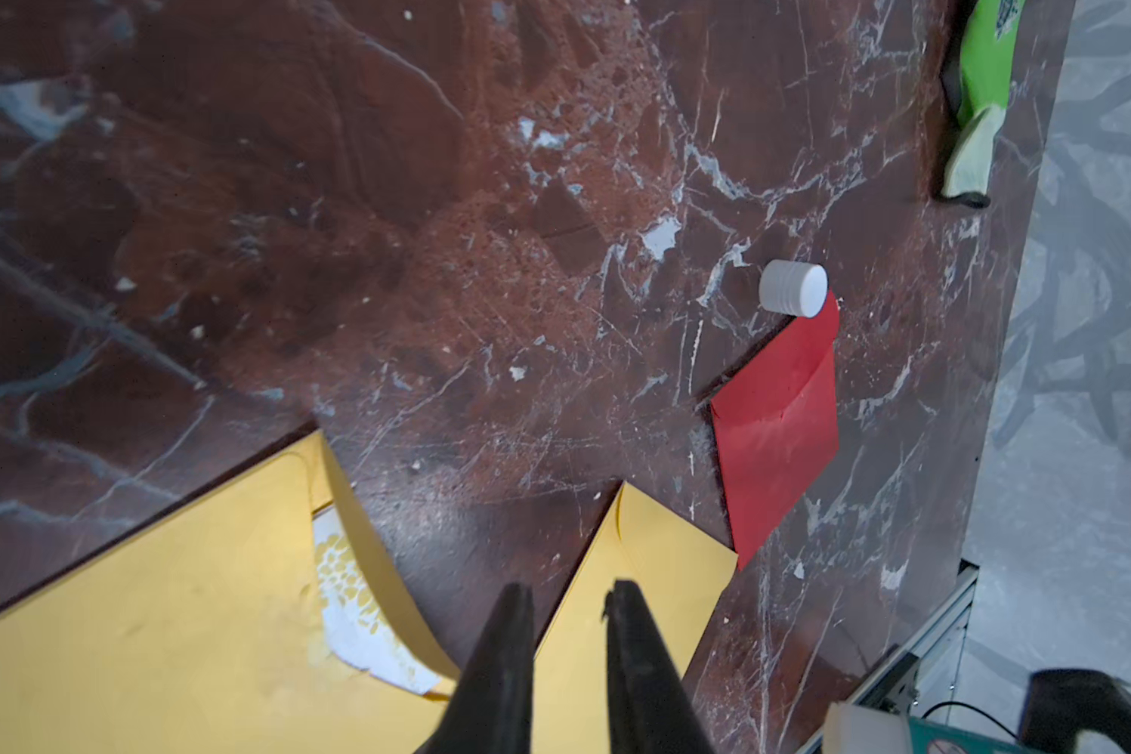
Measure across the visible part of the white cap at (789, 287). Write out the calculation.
Physical span ≈ 3.1 cm
Edges: (760, 283), (827, 293)
Span in pixels = √((827 − 760)² + (293 − 283)²) = 68 px
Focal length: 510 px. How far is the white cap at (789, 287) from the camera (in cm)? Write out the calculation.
Depth = focal length × physical span ÷ span in pixels = 510 × 3.1 ÷ 68 = 23.2 cm
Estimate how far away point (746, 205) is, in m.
0.23
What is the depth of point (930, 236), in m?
0.37
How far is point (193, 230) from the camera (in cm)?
11.1
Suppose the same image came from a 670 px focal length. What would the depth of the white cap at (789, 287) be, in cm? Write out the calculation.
Depth = focal length × physical span ÷ span in pixels = 670 × 3.1 ÷ 68 = 30.5 cm
